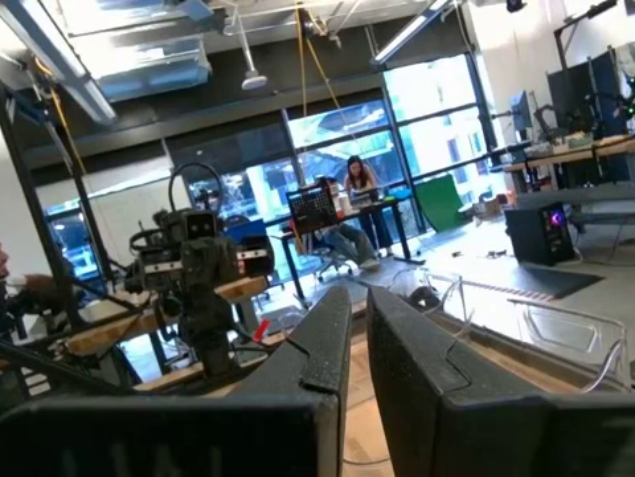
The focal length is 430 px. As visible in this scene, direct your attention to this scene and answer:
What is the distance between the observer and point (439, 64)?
475.0cm

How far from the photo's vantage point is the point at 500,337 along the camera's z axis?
535 millimetres

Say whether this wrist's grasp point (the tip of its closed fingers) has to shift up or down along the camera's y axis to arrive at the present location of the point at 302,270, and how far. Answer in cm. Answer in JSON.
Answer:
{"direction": "down", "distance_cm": 31.4}

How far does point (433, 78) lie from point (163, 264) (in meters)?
4.759

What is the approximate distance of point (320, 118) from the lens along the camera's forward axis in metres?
4.567

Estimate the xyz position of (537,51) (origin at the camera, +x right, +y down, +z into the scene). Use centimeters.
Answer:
(209.5, -177.7, 405.4)

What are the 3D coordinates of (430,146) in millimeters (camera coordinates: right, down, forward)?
(1245, -1008, 4736)

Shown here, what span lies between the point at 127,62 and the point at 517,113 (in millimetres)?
3421

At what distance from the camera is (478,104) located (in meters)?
4.731

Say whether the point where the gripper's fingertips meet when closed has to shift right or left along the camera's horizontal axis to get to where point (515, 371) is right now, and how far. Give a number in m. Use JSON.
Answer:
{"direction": "right", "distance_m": 0.209}

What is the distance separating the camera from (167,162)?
166.17 inches

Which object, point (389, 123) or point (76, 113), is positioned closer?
point (76, 113)

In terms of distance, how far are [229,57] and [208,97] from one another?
17.79 inches

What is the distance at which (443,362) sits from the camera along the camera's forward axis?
6.8 cm

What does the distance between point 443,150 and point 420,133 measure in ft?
1.080

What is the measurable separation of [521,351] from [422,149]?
4.475 meters

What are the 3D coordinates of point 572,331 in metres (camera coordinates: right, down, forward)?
(0.257, 0.094, 0.430)

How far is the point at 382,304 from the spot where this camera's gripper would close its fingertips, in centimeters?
1.5

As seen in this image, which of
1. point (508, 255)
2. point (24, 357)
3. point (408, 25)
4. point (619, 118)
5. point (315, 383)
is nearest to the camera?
point (315, 383)

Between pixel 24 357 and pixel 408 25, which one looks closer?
pixel 24 357

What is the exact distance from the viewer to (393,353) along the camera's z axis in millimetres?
78

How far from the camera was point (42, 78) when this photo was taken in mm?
3575

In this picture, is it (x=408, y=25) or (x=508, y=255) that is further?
(x=408, y=25)

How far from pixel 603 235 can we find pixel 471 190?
1.458 metres

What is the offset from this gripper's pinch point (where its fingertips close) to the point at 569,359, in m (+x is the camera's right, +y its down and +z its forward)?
(0.232, 0.098, 0.303)

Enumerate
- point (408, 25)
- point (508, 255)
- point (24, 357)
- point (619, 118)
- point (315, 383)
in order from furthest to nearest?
point (408, 25)
point (508, 255)
point (619, 118)
point (24, 357)
point (315, 383)

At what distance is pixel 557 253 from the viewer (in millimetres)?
3434
